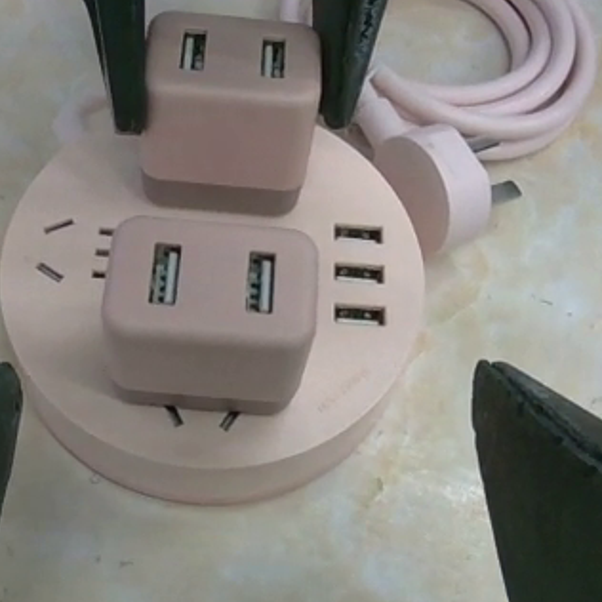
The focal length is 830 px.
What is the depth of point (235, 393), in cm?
17.0
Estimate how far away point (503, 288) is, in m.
0.244
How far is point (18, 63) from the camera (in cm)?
27.7
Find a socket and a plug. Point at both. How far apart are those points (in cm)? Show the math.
Socket: pixel (185, 456), depth ≈ 18.8 cm
Plug: pixel (231, 67), depth ≈ 18.0 cm
Offset in the image plane ≈ 8.7 cm
Depth offset = 18.8 - 18.0 = 0.8 cm
Distance = √(offset in the image plane² + depth offset²) = √(8.7² + 0.8²) = 8.7 cm
